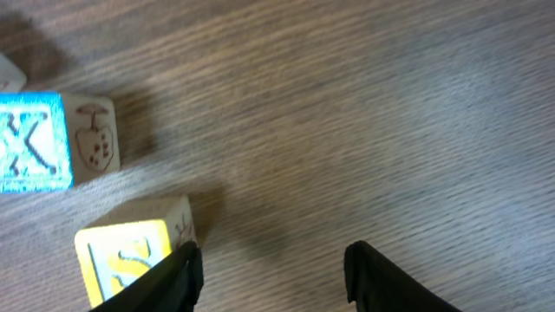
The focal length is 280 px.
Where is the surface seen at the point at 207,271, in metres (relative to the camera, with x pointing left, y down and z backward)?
(0.032, 0.052, -0.127)

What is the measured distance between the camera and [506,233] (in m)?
0.134

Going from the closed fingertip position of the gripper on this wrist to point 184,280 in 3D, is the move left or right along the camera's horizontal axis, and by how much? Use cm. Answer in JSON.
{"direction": "left", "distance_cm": 2.5}

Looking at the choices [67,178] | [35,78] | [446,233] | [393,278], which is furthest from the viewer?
[446,233]

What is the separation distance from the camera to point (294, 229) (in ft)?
0.417

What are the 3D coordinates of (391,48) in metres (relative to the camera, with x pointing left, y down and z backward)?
(-0.048, -0.046, -0.119)

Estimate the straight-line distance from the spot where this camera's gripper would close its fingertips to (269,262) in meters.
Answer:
0.036

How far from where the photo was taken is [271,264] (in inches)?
5.06

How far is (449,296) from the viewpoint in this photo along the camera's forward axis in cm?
13.6

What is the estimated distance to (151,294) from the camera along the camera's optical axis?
0.061 metres

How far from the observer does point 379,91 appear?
0.398ft

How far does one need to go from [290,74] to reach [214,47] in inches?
1.29

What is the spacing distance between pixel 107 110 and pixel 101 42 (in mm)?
28

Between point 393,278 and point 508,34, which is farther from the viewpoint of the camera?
point 508,34

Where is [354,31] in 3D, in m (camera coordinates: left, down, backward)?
(-0.032, -0.052, -0.117)

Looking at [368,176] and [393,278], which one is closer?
[393,278]

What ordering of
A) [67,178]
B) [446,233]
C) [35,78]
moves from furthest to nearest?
[446,233] > [35,78] > [67,178]

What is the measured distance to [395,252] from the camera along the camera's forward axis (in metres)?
0.132

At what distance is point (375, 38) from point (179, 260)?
112 mm

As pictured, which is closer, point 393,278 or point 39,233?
point 393,278

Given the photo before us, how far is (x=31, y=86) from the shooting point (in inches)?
4.41

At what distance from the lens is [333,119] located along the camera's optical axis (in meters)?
0.122

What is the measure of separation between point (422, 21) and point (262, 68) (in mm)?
71

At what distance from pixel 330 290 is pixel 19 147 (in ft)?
0.434

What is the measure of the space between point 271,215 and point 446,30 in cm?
11.0

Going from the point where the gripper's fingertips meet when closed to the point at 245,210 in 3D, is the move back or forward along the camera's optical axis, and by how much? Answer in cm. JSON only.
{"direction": "forward", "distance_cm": 2.9}

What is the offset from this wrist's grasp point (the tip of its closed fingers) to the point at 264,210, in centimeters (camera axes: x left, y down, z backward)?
(0.5, -1.0, -3.0)
